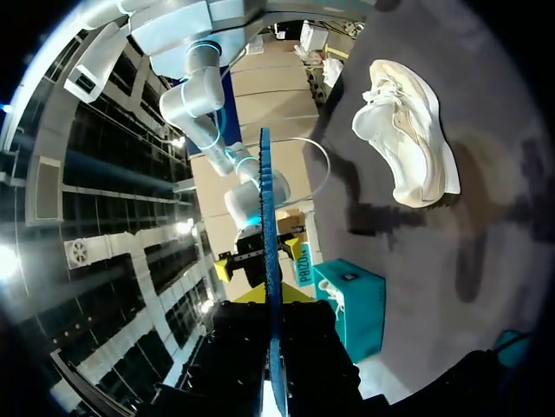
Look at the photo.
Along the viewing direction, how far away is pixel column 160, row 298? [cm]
Roughly 426.2cm.
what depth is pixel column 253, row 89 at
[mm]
I'd estimate 2201mm.
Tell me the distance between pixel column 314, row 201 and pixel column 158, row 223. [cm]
They're about 544.2cm apart.
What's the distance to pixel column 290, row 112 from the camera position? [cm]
The depth is 227.3cm.
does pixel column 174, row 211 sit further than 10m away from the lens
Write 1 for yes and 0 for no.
0
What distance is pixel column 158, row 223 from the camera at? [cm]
Looks like 486.9cm.
